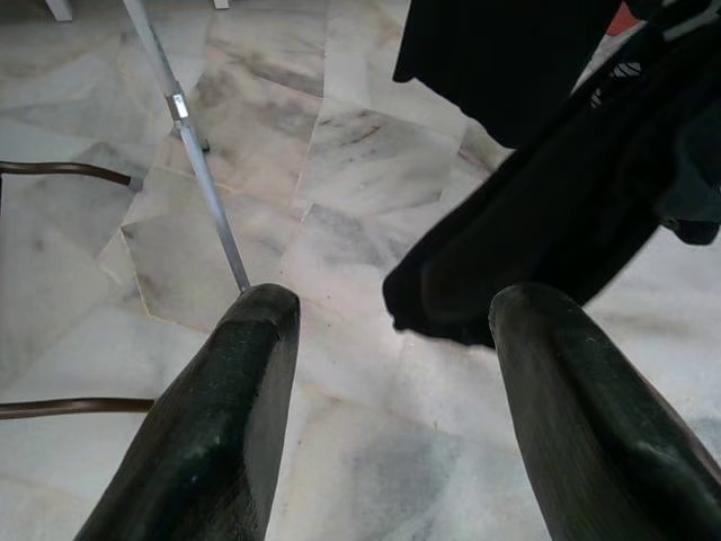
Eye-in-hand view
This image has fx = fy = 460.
Given the surface at x=206, y=125 and the surface at x=472, y=372, return the one farther from the camera.

the surface at x=206, y=125

depth of the surface at x=362, y=143
(in millimeters) A rough figure will do.

around 977 millimeters

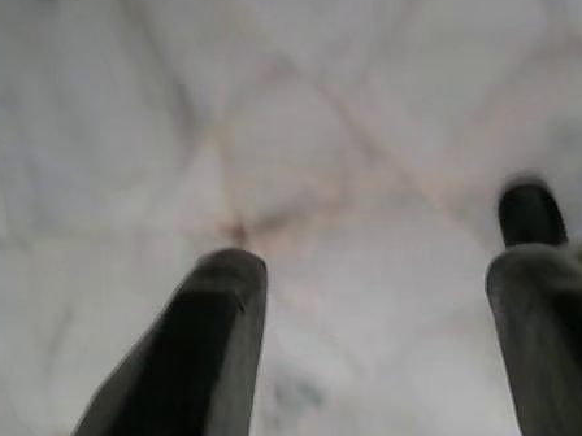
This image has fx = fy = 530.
Given the surface at x=382, y=387 and the surface at x=39, y=232, return the one farther from the camera.

the surface at x=39, y=232

depth of the surface at x=194, y=135
(in millimeters) A rough figure will do.

around 799 millimeters

